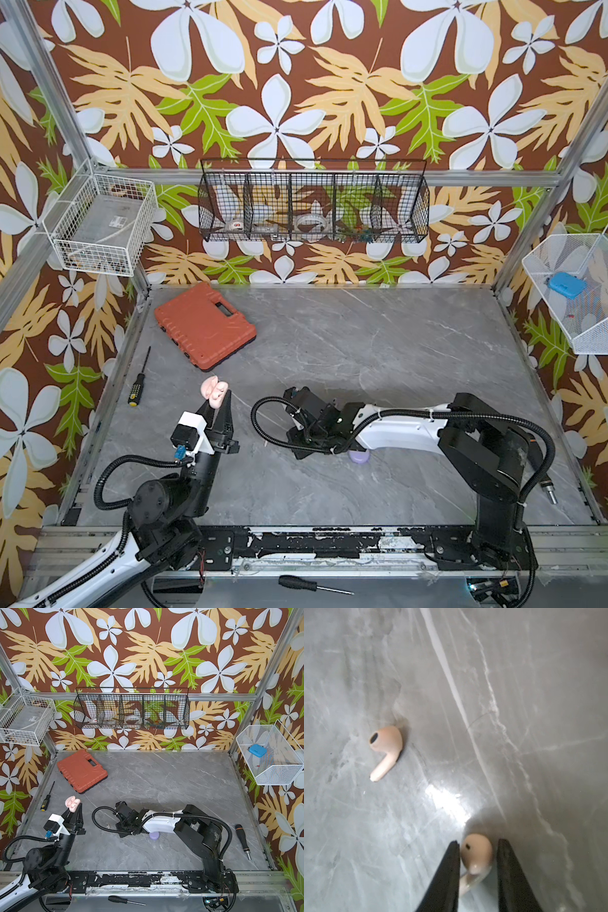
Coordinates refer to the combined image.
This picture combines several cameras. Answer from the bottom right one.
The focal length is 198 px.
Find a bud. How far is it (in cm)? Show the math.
Pixel: (476, 856)
Endpoints: (476, 884), (477, 833)
Span in pixels = sqrt((477 - 476)**2 + (884 - 833)**2) = 51 px
Real span ~ 2.4 cm
Distance from the camera = focal length * real span / span in pixels = 198 * 2.4 / 51 = 9.3 cm
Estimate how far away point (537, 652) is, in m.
0.093
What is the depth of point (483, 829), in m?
0.101
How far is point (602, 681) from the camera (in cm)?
8.6
